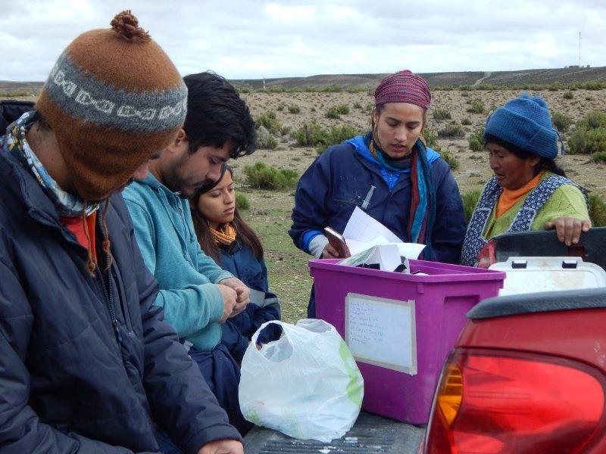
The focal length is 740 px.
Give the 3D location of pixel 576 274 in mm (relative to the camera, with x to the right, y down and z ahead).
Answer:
(983, 170, 2672)

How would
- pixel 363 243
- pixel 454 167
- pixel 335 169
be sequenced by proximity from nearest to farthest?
1. pixel 363 243
2. pixel 335 169
3. pixel 454 167

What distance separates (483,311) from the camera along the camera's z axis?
1.37m

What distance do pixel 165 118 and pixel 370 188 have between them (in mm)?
1956

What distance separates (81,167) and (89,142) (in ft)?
0.21

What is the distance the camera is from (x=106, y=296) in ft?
6.23

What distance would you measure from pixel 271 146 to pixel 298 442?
749 inches

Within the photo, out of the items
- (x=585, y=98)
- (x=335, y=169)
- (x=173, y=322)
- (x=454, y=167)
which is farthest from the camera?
(x=585, y=98)

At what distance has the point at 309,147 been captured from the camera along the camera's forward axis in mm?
22422

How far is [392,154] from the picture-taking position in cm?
366

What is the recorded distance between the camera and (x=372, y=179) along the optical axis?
146 inches

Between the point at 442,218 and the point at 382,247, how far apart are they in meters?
1.14

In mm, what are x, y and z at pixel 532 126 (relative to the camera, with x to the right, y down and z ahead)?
(1058, -462, 3414)

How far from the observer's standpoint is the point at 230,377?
2.89 m

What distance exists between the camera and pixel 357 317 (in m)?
2.75

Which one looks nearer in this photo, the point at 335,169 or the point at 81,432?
the point at 81,432

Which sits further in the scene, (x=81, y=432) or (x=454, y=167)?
(x=454, y=167)

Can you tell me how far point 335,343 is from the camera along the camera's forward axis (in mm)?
2643

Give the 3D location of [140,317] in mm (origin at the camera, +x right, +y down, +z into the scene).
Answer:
(-462, 258, 2111)

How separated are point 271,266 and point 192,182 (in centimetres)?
505

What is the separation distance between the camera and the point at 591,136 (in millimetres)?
18703

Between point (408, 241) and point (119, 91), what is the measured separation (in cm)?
221

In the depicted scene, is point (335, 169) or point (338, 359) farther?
point (335, 169)
